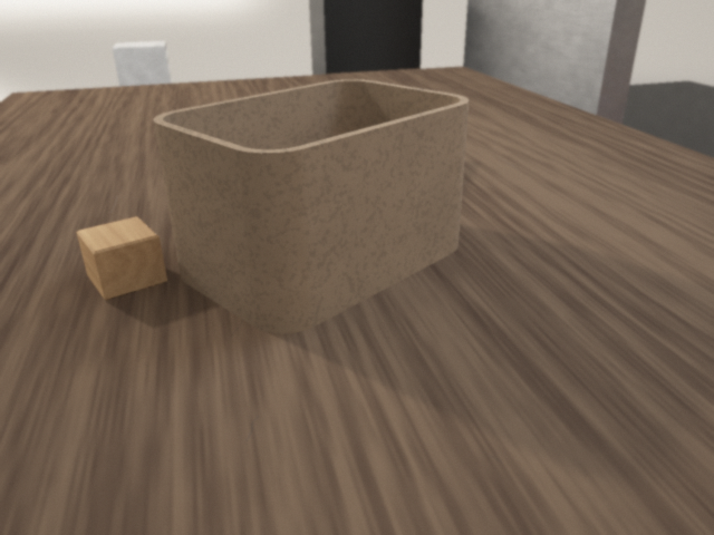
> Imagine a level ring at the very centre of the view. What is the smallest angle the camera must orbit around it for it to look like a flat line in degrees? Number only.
28
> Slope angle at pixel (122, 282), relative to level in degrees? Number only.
90
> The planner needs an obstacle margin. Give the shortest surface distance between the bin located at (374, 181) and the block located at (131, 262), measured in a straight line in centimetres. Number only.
0.8
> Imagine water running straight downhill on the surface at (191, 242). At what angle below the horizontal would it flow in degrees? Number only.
90
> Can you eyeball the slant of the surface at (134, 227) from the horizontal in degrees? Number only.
0
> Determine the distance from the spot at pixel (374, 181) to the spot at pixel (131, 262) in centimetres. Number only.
14.2
